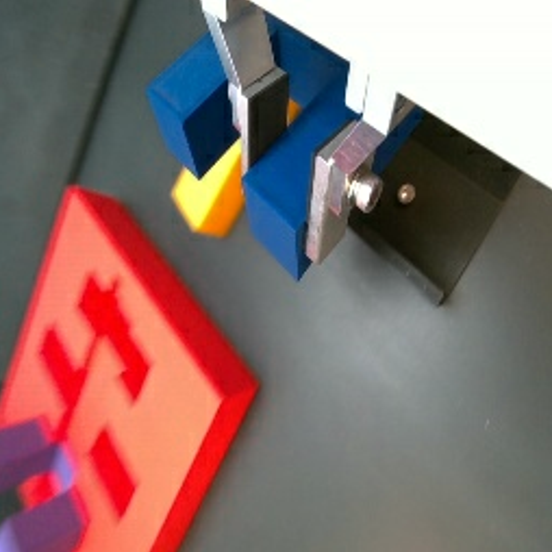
The range from the camera to the spot at pixel (322, 16) is 7.9 cm.
The z-distance from the camera to the spot at pixel (374, 344) is 23.8 cm.
Between the spot at pixel (374, 344) and the spot at pixel (279, 272), the distance is 8.5 cm.
The distance from the camera to the spot at pixel (279, 272) is 27.6 cm.
The z-distance from the camera to the spot at pixel (427, 442) is 22.0 cm.
Between the spot at pixel (79, 220) and the spot at pixel (92, 96), the one closer to the camera is the spot at pixel (79, 220).
The spot at pixel (453, 187) appears at a camera distance of 21.3 cm.
